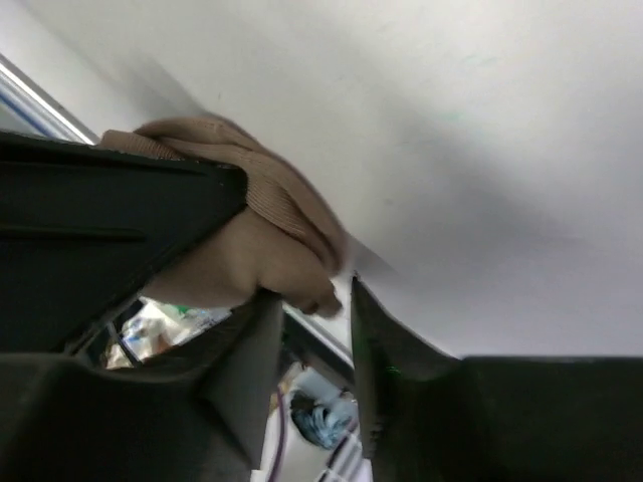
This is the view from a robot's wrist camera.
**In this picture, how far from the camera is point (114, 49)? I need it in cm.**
12.8 cm

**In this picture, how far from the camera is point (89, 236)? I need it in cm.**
10.6 cm

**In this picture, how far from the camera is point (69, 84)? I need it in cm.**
18.3 cm

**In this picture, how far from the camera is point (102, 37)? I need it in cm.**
12.6 cm

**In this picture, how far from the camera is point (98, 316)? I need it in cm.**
10.4 cm

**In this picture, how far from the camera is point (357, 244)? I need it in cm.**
13.4 cm

